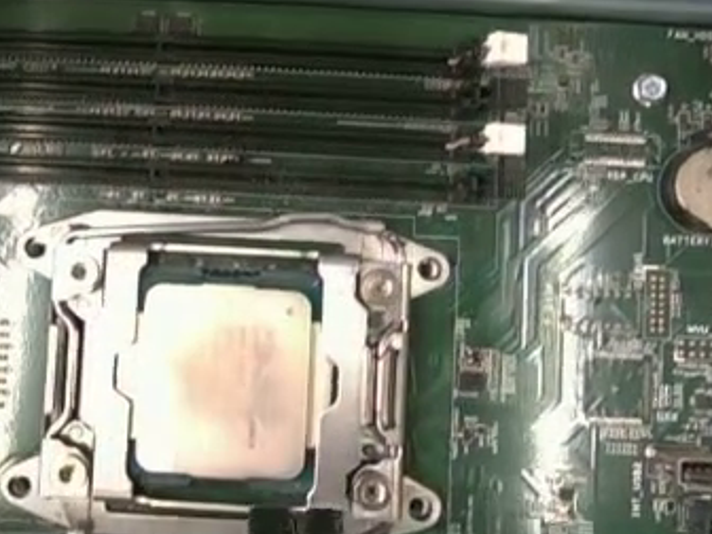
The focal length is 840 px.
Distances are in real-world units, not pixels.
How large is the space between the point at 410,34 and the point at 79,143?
8.4 centimetres

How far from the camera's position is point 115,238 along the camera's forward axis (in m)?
0.19

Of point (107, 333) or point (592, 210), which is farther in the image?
point (592, 210)

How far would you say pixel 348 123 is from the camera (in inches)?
7.92

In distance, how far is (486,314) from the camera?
0.21 metres

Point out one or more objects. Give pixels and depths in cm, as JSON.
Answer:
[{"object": "cpu cover", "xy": [386, 371], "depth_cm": 19.6}]

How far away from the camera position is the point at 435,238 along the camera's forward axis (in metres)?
0.20

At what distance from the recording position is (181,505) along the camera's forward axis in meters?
0.19

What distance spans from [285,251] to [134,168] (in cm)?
4.1

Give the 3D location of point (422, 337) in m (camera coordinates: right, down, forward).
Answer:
(0.015, 0.017, 0.204)

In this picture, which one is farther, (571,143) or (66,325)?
(571,143)

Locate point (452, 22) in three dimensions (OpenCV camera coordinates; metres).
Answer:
(0.023, -0.059, 0.205)

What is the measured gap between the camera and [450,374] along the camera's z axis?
8.07 inches

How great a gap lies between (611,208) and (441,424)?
0.07m

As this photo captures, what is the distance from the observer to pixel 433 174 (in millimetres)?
202

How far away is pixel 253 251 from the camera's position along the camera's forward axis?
0.20 m

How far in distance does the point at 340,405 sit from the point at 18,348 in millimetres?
77
